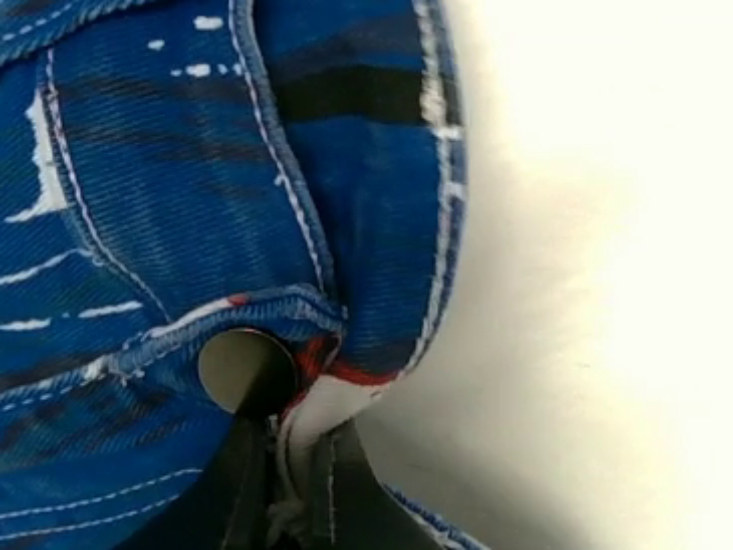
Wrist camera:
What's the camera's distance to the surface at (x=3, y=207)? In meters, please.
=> The surface at (x=3, y=207) is at a depth of 0.145 m.
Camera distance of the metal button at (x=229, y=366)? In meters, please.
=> The metal button at (x=229, y=366) is at a depth of 0.143 m.
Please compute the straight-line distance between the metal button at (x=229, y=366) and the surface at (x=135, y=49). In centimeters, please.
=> The actual distance between the metal button at (x=229, y=366) and the surface at (x=135, y=49) is close to 5.8 cm.
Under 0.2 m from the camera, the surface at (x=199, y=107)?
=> yes
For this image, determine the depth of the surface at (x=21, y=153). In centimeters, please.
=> From the viewpoint of this photo, the surface at (x=21, y=153) is 14.3 cm away.
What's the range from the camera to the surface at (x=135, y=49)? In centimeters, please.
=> The surface at (x=135, y=49) appears at a camera distance of 14.0 cm.
